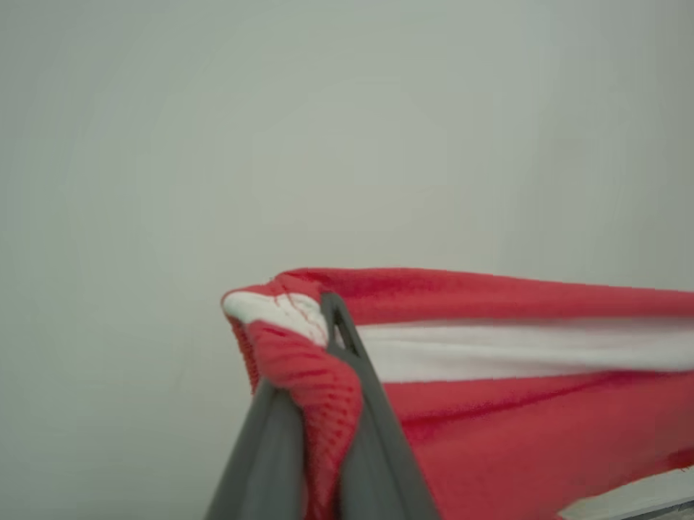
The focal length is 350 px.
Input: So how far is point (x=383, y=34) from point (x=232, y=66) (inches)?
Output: 7.0 in.
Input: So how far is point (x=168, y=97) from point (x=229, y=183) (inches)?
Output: 4.2 in.
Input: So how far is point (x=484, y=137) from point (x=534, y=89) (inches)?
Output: 3.7 in.
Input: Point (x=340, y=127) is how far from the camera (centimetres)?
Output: 42.8 cm.
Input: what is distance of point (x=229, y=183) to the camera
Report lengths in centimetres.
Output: 39.9 cm.
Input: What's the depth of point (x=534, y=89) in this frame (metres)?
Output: 0.503 m.
